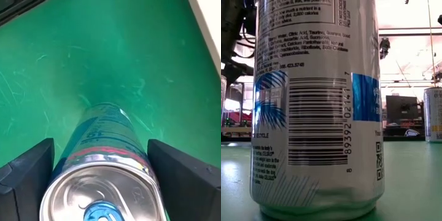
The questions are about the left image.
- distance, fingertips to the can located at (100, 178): 3 cm.
